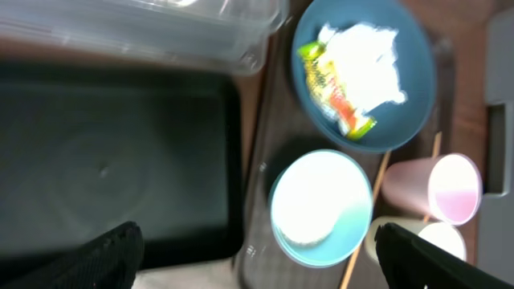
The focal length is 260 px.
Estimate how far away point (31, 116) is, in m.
0.240
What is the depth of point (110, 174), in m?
0.258
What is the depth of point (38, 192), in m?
0.238
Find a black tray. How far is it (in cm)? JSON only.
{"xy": [120, 139], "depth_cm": 26.2}
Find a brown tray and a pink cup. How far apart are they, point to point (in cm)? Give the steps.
Brown tray: pixel (290, 136), depth: about 32.1 cm
Pink cup: pixel (430, 185), depth: about 27.5 cm
Offset across the image: about 15.4 cm
Depth offset = 32.1 - 27.5 = 4.6 cm
Distance = sqrt(offset across the image^2 + depth offset^2) = sqrt(15.4^2 + 4.6^2) = 16.1 cm
